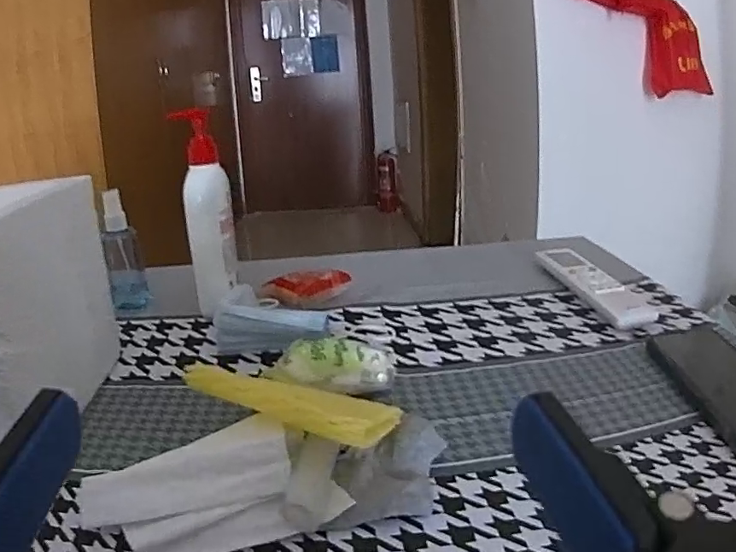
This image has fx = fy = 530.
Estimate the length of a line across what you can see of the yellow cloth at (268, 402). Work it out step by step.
True size ≈ 11.6 cm
Edges: (188, 385), (391, 430)
Size in the image = √((391 − 188)² + (430 − 385)²) = 208 px
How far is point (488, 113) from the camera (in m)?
1.738
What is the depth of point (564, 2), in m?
1.197
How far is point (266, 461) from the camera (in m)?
0.256
